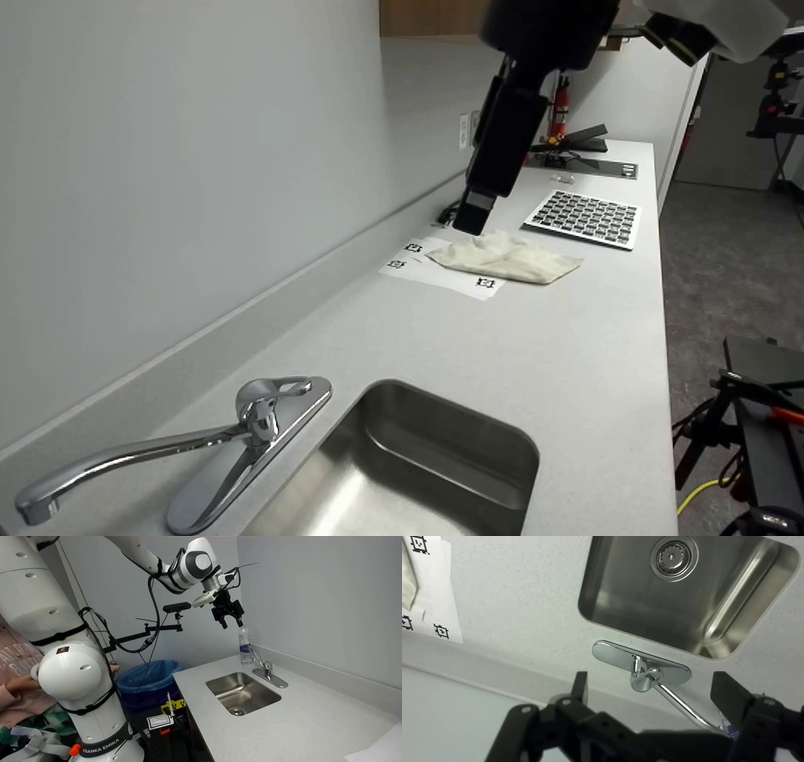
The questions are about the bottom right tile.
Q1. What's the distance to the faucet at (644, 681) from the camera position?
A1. 48.0 centimeters

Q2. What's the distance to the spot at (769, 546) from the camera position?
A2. 51.0 centimeters

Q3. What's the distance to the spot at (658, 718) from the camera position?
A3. 63.4 centimeters

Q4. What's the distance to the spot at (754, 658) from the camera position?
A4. 53.3 centimeters

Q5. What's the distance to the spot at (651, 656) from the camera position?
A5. 56.5 centimeters

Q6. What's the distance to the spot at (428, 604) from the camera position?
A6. 58.3 centimeters

